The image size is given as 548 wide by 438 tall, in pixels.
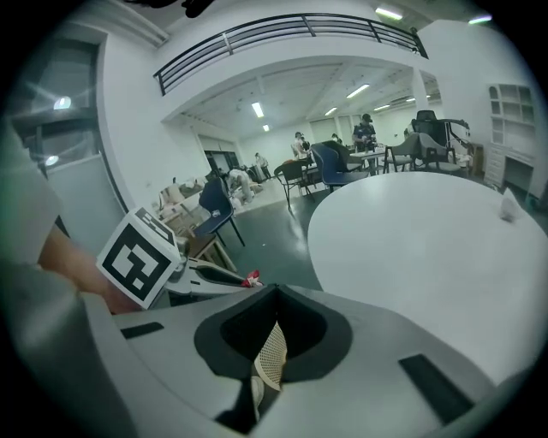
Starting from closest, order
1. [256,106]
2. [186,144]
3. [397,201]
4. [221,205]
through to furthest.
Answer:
1. [397,201]
2. [221,205]
3. [186,144]
4. [256,106]

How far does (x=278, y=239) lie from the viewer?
144.3 centimetres

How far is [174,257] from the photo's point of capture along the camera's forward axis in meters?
0.098

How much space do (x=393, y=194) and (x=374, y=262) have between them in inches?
7.82

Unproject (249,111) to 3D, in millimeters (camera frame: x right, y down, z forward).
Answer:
(-922, -3568, 3431)

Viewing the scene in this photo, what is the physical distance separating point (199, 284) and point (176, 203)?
5.863 feet

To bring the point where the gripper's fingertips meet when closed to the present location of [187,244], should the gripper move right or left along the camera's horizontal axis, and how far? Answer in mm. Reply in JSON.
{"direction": "left", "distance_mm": 120}

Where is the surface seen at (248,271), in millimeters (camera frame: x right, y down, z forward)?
(-269, 467, 1135)

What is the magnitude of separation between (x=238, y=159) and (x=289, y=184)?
4.047m

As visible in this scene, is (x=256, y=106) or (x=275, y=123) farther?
(x=275, y=123)

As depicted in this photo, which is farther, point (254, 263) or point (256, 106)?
point (256, 106)

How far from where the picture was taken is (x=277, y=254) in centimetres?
122.0

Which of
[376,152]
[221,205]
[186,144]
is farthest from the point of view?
[186,144]

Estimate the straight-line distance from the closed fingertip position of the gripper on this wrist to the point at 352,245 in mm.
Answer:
119

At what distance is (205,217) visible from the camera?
7.520 feet

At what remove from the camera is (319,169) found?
3.964ft

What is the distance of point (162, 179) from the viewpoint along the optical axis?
1727mm

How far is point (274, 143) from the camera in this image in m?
4.653

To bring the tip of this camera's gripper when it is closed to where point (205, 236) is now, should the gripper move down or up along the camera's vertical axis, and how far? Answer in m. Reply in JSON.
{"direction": "down", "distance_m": 0.080}

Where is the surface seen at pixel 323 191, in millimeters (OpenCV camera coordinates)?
(857, -565, 2345)

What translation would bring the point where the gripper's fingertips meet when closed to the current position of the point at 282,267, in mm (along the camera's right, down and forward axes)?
(43, 341, 957)

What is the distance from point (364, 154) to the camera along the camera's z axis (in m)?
2.072

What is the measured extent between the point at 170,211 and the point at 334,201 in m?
1.729

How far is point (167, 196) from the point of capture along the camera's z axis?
1.335 metres

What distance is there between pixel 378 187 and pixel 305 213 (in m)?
1.519

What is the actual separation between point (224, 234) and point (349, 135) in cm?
602.8
